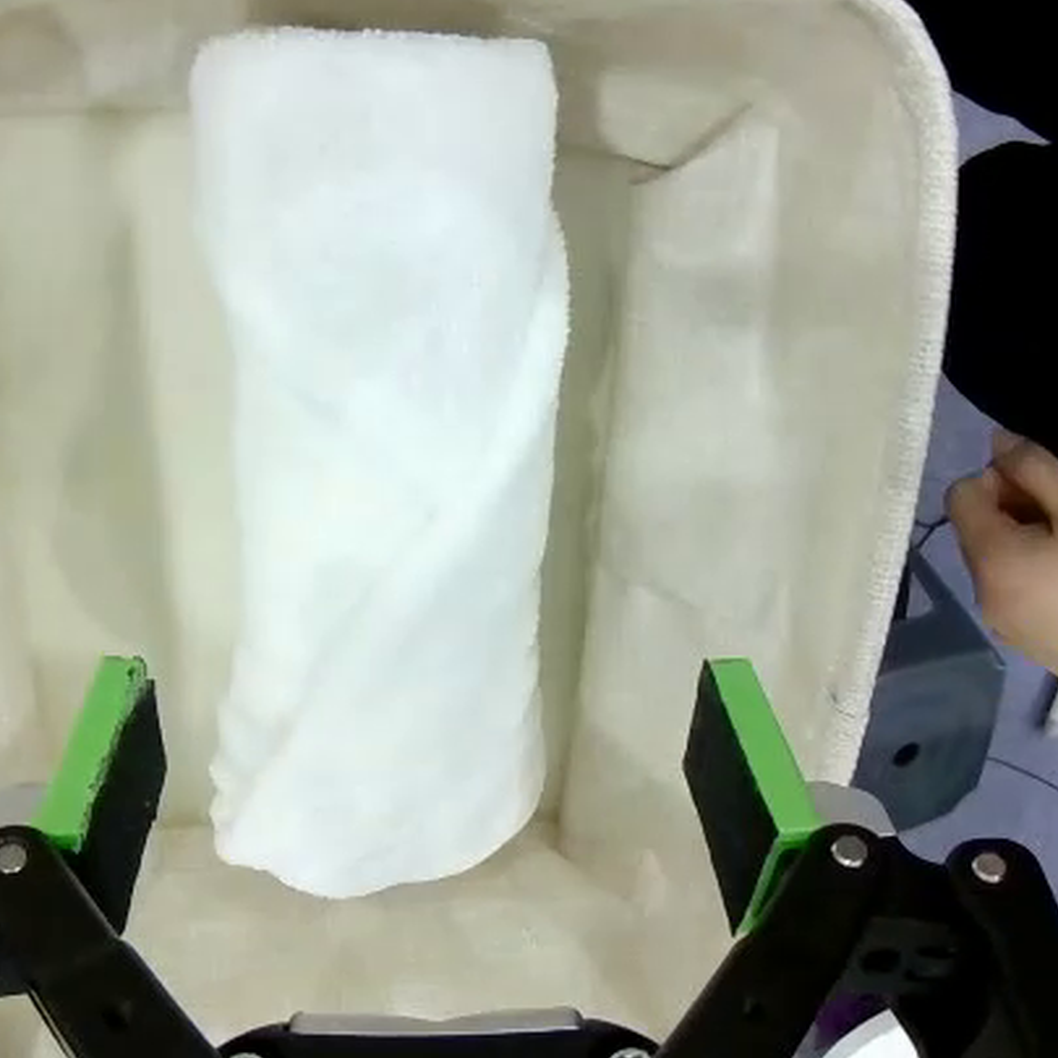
How broad is the white towel seen at (380, 437)? Answer: 69 mm
Need depth of the white towel seen at (380, 437) from the camera. Answer: 186 mm
Taking depth into account, what's the distance between the basket seen at (913, 335) and the white towel seen at (380, 437)? Answer: 106 mm
